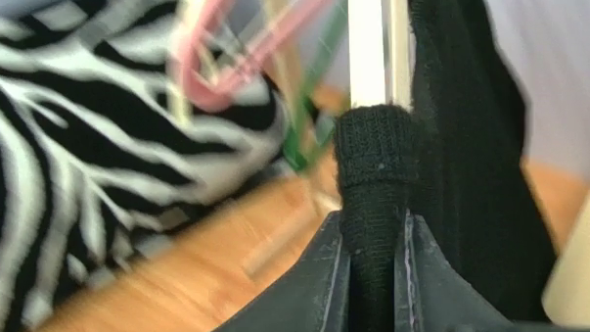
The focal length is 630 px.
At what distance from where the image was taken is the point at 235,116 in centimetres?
90.7

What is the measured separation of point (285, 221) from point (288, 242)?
0.041 m

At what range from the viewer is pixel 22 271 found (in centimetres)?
79.1

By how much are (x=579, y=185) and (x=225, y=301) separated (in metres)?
0.515

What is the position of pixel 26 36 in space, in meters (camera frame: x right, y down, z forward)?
(-0.332, -0.163, 0.831)

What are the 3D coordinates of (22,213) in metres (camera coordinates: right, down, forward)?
(-0.314, 0.055, 0.777)

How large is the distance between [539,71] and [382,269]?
0.764 metres

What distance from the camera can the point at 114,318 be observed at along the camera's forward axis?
83.6 centimetres

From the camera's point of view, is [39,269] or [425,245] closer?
[425,245]

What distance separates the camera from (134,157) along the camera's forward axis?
2.730 ft

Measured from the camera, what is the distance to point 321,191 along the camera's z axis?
0.868 m

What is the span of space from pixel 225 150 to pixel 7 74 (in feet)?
0.920

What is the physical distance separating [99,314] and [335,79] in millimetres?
534

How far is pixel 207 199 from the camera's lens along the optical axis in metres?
0.905

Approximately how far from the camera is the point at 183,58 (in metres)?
0.451

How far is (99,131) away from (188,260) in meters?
0.209

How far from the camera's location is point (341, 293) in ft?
0.316

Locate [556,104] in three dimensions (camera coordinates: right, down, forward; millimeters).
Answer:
(355, -84, 818)

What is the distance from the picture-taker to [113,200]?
32.46 inches
